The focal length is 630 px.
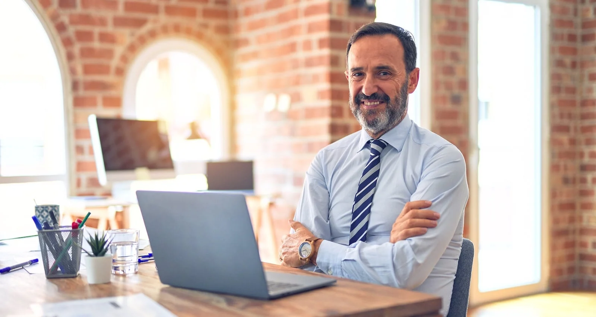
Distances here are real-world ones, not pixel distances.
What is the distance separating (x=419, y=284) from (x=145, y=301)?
0.78m

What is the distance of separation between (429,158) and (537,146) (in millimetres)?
3160

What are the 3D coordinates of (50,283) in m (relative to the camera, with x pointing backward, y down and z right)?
(-1.49, 0.30, -0.59)

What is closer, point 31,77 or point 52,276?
point 52,276

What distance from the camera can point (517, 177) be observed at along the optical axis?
4.71m

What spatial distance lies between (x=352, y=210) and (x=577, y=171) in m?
3.56

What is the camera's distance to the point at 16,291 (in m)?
1.41

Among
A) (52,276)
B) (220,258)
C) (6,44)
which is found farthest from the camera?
(6,44)

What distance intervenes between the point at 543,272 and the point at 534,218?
42cm

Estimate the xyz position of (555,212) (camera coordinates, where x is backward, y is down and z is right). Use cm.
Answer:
(-480, 41, 198)

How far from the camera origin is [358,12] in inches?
145

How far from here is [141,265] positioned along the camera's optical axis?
1725 mm

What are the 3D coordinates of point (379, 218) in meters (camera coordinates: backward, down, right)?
(-1.92, 0.19, 0.25)

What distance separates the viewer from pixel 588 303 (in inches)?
172

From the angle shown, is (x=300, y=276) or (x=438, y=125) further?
(x=438, y=125)

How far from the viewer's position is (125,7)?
4270 mm

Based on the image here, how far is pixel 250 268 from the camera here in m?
1.26

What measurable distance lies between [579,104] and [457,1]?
1457 millimetres

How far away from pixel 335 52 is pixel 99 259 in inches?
93.7

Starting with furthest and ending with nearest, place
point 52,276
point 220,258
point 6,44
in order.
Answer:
point 6,44
point 52,276
point 220,258

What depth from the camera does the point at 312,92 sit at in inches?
146

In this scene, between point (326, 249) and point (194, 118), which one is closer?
point (326, 249)

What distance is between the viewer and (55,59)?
4027mm
